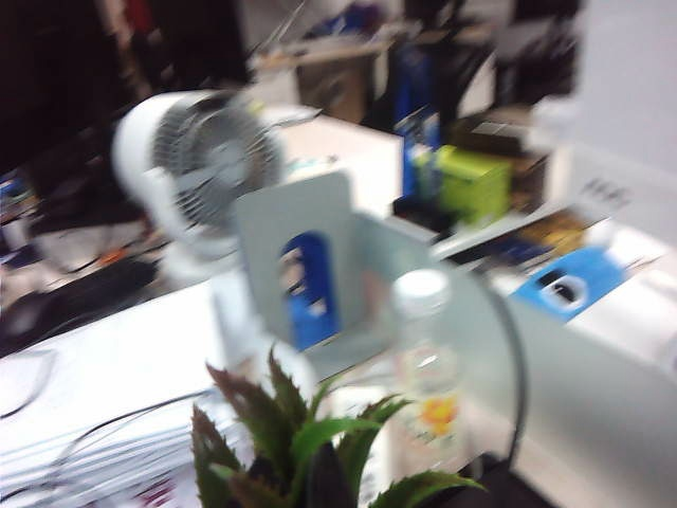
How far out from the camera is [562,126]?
741 mm

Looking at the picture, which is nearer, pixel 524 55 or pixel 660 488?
pixel 660 488

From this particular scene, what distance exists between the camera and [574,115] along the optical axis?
58.0cm

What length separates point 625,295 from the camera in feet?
1.950

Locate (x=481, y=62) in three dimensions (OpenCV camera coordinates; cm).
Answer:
(54.9, -75.8, 193.3)

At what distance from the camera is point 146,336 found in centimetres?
55.8

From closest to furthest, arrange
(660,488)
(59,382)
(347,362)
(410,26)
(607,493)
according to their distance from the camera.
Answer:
(660,488), (607,493), (59,382), (347,362), (410,26)

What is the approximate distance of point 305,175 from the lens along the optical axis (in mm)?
1221

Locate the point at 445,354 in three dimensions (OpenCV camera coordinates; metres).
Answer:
(0.085, 0.085, 0.404)

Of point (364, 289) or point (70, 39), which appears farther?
point (70, 39)

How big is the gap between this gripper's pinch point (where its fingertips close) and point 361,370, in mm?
506

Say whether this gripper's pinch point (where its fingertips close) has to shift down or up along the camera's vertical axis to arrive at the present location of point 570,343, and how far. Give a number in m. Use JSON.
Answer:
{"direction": "down", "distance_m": 0.036}

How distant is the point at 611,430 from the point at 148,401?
412 millimetres

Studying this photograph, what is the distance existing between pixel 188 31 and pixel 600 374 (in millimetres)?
1126

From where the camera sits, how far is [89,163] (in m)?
0.974

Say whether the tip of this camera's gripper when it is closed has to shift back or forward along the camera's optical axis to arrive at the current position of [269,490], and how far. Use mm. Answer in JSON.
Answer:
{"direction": "back", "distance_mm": 17}

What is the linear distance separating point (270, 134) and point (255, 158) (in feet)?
0.144

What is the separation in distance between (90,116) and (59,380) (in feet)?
2.007

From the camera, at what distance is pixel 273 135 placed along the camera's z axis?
0.742 meters

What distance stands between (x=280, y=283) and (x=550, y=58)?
4260mm

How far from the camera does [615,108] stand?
52.3 cm

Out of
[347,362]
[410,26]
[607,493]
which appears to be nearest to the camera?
[607,493]

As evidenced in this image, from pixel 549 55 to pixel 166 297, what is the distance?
4.287 m

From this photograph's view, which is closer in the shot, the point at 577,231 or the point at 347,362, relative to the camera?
the point at 347,362

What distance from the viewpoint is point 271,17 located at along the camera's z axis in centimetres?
346.5

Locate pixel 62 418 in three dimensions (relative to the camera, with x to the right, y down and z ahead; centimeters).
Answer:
(-26.7, 15.7, 45.8)

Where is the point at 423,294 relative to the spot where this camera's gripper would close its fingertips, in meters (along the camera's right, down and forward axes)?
(0.071, -0.004, 0.283)
